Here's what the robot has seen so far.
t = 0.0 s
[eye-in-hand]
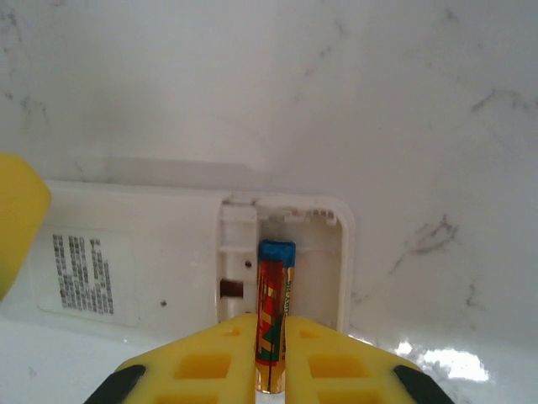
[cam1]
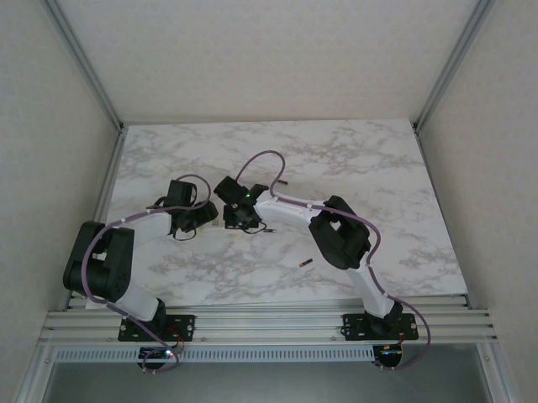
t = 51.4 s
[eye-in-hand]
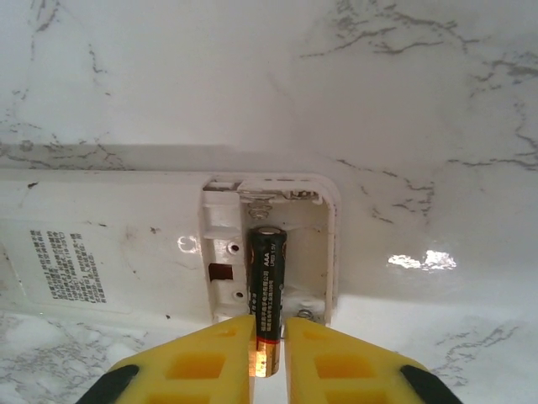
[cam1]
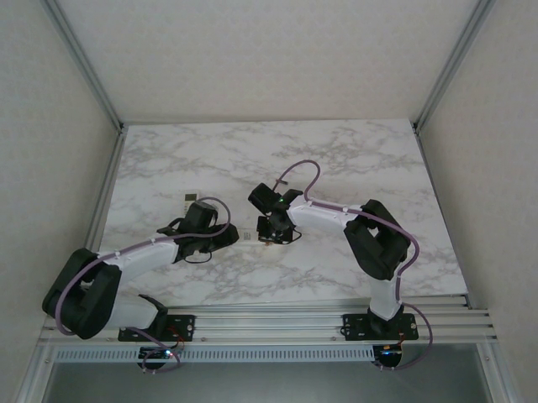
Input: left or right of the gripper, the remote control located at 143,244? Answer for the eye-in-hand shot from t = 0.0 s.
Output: left
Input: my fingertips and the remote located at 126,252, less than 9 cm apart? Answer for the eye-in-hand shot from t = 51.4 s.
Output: yes
